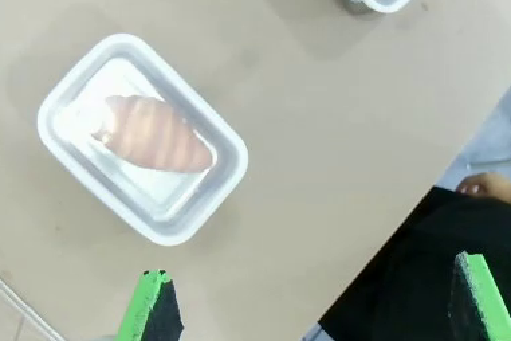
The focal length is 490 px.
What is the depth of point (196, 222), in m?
0.47
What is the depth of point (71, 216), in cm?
46.5
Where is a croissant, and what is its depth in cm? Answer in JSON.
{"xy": [142, 130], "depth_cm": 45.0}
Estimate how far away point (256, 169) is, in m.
0.55
